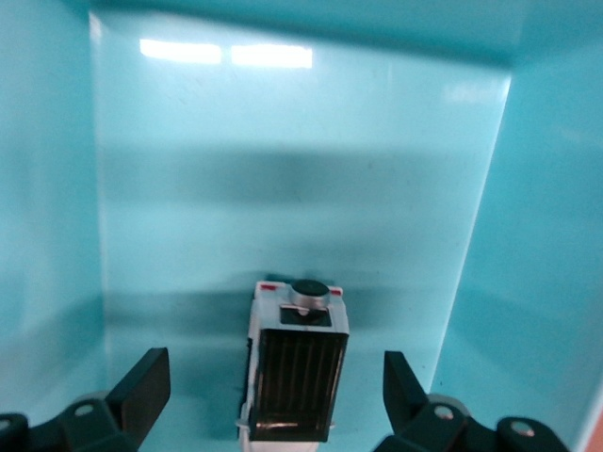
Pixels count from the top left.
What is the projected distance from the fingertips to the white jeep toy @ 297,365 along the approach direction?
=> I'd say 0.7 inches.
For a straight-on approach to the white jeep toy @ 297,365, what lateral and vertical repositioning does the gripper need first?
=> Roughly 0.3 inches to the right and 0.5 inches down.
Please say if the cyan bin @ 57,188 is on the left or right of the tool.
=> My answer: left.
